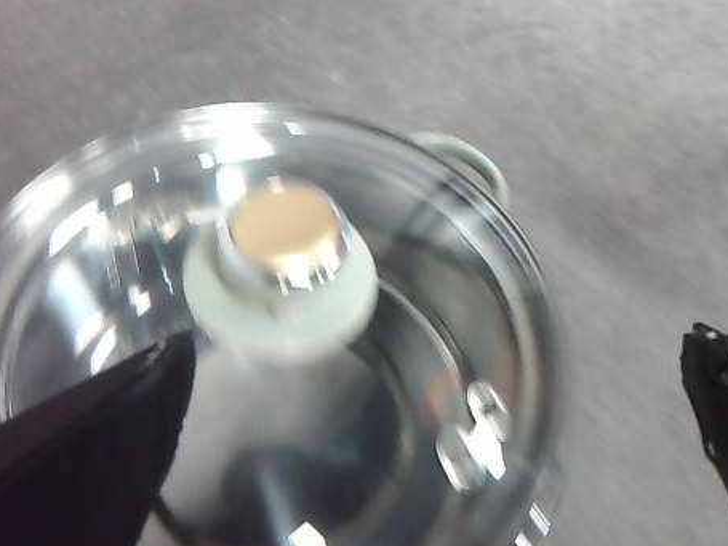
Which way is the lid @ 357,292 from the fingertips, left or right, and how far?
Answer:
Around 3.2 centimetres to the left.
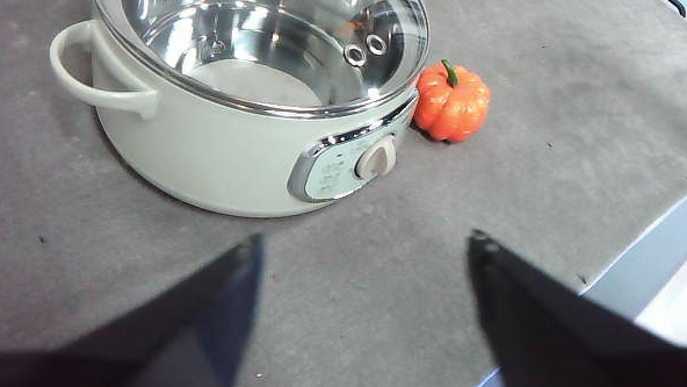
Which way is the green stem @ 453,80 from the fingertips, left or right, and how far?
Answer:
Around 8.3 centimetres to the right.
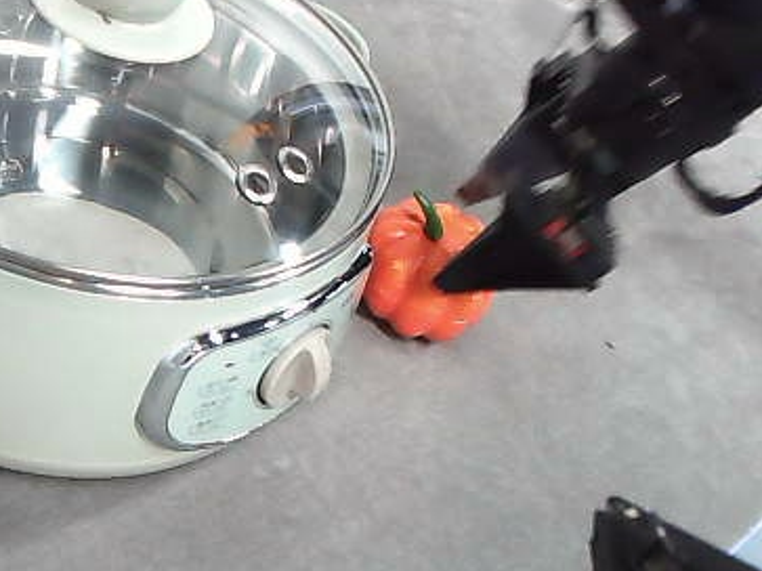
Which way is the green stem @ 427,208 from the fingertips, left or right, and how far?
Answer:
Around 7.9 centimetres to the right.
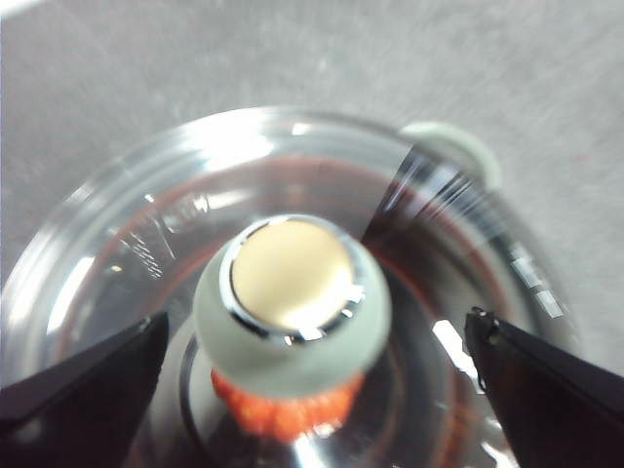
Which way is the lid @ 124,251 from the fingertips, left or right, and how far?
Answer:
Around 9.9 centimetres to the left.
